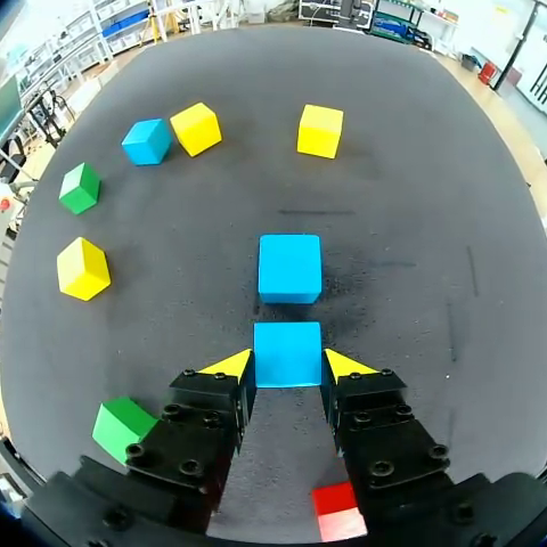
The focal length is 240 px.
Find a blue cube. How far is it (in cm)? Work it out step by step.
Location: (288, 353)
Edges: (254, 355), (322, 354)
Span in pixels = √((322 - 254)² + (355 - 354)²) = 68 px
Real span ≈ 3.0 cm
Distance from the camera = focal length · real span / span in pixels = 240 · 3.0 / 68 = 10.6 cm
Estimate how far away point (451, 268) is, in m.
0.153
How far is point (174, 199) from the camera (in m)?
0.159
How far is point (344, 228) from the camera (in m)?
0.157
